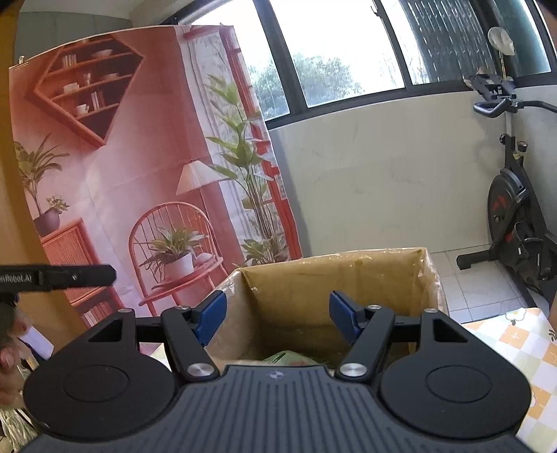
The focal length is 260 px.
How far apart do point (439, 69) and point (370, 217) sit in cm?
105.1

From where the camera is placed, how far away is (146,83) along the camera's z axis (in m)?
0.884

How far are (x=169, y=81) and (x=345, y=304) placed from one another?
3.987ft

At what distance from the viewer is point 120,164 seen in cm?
87.2

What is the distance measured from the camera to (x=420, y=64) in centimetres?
112.4

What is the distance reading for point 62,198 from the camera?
72.4 centimetres

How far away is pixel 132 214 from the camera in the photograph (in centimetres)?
92.3

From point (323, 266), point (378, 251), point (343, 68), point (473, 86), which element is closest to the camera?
point (378, 251)

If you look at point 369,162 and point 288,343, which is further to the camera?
point 369,162

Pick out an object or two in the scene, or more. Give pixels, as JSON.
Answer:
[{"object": "checked tablecloth", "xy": [522, 352]}]

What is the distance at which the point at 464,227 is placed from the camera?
4.147 feet

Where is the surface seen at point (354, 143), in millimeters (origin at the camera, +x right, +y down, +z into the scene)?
(441, -500, 1354)

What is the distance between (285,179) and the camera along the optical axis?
1.599 m

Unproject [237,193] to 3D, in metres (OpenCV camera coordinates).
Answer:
(-0.183, -0.186, 1.238)

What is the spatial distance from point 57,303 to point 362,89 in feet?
6.335

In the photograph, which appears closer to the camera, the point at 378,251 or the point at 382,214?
the point at 378,251

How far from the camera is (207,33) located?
3.401ft

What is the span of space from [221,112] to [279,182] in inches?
19.12
